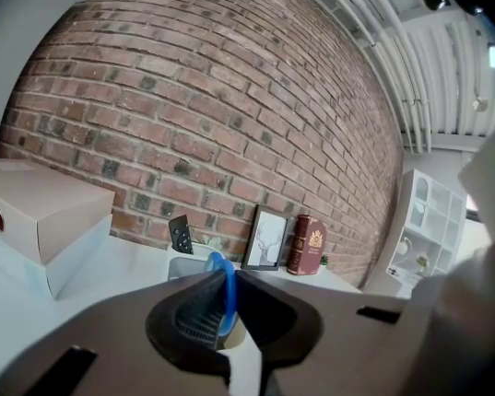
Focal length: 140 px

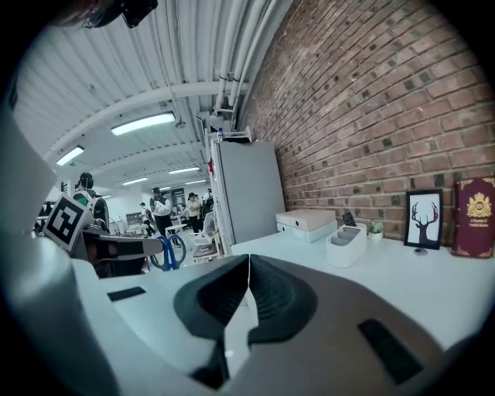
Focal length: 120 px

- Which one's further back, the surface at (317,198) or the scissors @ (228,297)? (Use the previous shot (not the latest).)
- The surface at (317,198), by depth.
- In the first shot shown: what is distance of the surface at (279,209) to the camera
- Depth: 487mm.
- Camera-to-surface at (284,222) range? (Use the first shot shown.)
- I'd say 493mm.
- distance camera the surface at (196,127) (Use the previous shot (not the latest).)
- 319mm.
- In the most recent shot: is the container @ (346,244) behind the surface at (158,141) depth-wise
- no
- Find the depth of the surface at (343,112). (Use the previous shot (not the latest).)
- Depth: 596mm.
